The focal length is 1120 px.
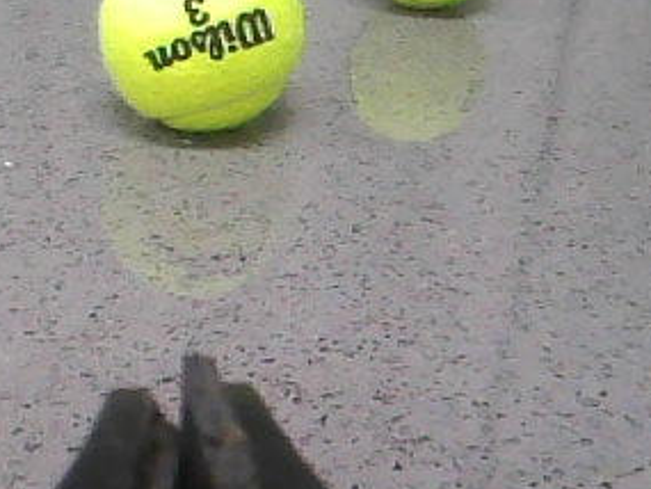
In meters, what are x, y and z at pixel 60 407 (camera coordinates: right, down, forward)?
(-0.057, 0.035, 0.237)

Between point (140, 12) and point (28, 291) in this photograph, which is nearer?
point (28, 291)

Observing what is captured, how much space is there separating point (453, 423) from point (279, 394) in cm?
3.7

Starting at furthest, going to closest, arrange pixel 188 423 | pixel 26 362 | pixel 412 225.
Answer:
pixel 412 225, pixel 26 362, pixel 188 423

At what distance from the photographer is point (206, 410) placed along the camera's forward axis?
0.362 feet

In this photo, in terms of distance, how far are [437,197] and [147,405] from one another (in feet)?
0.775

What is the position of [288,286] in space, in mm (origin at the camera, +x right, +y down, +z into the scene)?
(-9, 11, 291)

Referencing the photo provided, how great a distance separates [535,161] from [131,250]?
141mm

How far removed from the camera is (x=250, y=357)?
0.856ft

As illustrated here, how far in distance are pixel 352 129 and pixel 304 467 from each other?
0.958 feet

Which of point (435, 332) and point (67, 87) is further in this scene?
point (67, 87)

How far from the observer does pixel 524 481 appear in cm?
23.2

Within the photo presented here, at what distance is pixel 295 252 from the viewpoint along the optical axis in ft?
1.006

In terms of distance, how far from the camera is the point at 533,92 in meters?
0.429

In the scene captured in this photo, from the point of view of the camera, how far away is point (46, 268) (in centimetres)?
28.9

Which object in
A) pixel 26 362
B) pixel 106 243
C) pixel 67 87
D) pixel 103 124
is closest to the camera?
pixel 26 362

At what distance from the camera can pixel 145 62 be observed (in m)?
0.342

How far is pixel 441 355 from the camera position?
0.881 ft

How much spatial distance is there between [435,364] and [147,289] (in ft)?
0.244

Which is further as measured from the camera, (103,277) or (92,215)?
(92,215)

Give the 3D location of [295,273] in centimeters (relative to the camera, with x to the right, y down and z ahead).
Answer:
(-0.8, 0.8, 29.7)

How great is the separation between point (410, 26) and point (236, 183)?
0.586 ft

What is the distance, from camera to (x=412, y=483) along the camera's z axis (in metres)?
0.228
